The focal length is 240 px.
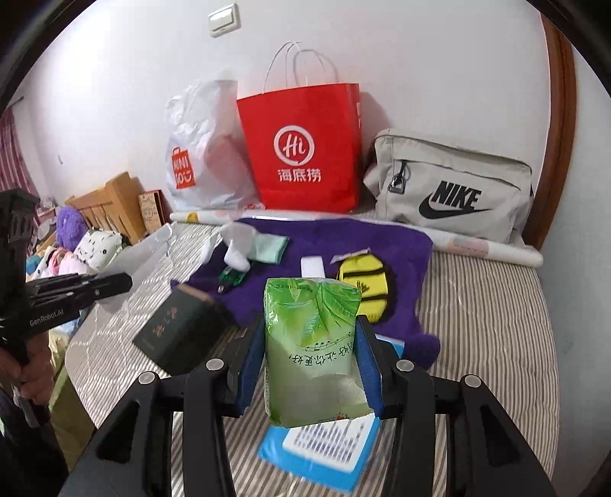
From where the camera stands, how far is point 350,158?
41.0 centimetres

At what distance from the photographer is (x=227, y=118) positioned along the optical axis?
429 mm

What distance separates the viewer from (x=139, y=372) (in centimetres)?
26.4

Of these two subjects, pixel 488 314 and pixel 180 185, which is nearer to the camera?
pixel 488 314

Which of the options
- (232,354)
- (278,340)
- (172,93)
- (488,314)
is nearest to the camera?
(232,354)

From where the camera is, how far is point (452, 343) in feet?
0.846

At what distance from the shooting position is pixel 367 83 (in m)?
0.386

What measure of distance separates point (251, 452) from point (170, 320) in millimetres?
191

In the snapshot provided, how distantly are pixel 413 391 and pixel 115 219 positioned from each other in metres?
1.414

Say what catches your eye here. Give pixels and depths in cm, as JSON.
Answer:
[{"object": "blue box", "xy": [324, 455], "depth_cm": 14.3}, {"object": "mint cloth", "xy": [269, 247], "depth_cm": 41.4}, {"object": "green tissue pack", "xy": [312, 344], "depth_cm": 10.3}]

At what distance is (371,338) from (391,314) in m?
0.199

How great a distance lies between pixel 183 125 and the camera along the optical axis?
1.358 feet

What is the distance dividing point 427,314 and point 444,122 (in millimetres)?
404

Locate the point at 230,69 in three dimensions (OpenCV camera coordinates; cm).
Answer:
(-20.2, -48.3, 42.3)

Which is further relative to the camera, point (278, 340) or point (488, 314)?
point (488, 314)

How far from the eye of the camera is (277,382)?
0.323ft

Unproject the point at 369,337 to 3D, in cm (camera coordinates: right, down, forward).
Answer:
(2.5, 3.3, 9.5)

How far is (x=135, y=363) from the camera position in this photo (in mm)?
276
